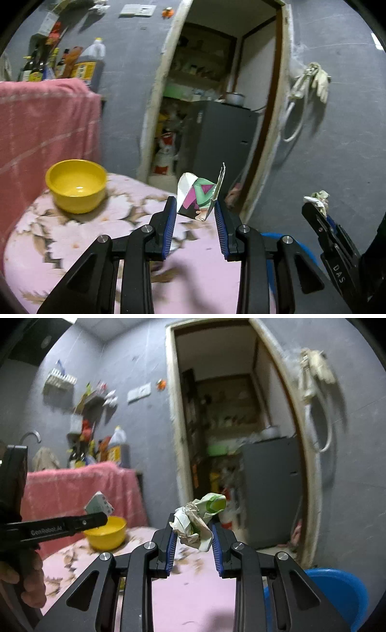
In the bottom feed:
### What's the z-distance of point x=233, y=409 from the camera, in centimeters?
184.5 cm.

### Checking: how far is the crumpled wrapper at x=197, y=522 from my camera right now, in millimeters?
100 mm.

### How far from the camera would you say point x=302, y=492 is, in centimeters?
69.9 cm.

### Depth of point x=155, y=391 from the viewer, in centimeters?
76.3 cm.

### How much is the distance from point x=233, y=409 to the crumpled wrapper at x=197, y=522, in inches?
82.5 in.

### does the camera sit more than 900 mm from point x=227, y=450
Yes.

